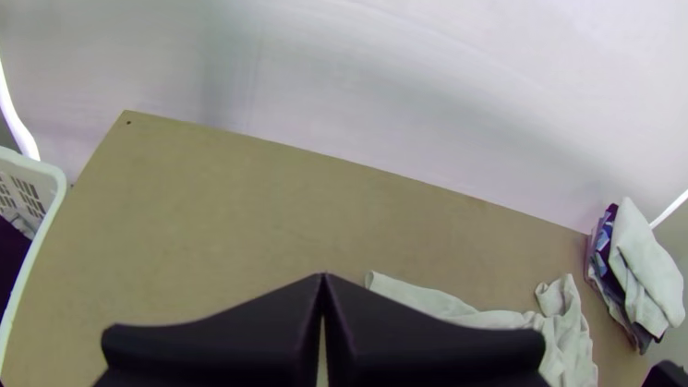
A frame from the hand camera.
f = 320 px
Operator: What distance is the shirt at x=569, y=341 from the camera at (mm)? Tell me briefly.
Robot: About 371 mm from the camera.
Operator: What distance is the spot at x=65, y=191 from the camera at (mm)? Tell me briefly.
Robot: Close to 302 mm.
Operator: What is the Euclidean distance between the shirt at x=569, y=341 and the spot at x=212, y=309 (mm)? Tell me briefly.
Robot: Roughly 513 mm in a straight line.
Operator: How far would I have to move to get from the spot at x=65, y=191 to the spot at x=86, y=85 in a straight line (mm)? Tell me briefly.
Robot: About 231 mm apart.
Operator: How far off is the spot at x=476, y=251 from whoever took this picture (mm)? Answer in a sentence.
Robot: I'd say 453 mm.
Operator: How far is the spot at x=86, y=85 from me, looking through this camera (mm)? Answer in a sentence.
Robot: It's about 402 mm away.
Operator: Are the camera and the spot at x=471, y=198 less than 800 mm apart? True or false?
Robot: true
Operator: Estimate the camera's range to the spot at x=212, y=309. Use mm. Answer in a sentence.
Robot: The camera is 290 mm from the spot at x=212, y=309.
